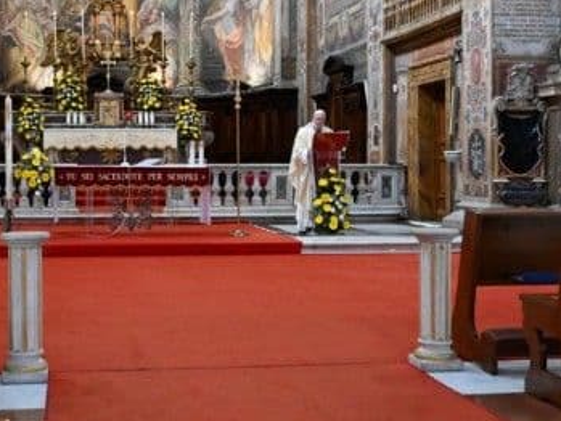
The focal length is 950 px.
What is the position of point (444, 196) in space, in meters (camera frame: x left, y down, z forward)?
(-2.72, -0.23, 16.35)

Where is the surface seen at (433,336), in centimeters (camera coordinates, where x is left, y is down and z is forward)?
(-85, 71, 549)

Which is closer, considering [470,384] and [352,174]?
[470,384]

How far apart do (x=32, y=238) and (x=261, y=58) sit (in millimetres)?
18899

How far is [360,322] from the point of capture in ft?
22.5

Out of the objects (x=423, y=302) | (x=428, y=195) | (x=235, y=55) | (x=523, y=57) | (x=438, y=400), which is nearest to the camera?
(x=438, y=400)

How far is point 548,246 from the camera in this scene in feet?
18.6

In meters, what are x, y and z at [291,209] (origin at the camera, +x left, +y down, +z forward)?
(-0.18, -0.01, 16.21)

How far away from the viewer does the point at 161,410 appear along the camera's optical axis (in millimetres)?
4394

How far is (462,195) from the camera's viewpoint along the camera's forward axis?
1393 cm

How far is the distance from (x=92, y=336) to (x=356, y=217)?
34.1ft

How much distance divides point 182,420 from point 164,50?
21.0 meters

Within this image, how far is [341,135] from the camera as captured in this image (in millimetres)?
13157

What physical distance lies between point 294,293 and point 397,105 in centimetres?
979

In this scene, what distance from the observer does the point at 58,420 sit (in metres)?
4.22

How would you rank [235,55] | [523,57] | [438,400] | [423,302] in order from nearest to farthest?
[438,400]
[423,302]
[523,57]
[235,55]

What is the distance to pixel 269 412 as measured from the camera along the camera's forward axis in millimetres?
4405

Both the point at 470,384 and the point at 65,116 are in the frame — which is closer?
the point at 470,384

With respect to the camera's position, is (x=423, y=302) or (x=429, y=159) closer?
(x=423, y=302)

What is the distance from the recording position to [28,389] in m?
4.75

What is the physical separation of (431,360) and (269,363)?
2.94ft

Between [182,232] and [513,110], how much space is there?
4.68 metres

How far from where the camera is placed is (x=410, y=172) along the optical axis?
16.7 metres
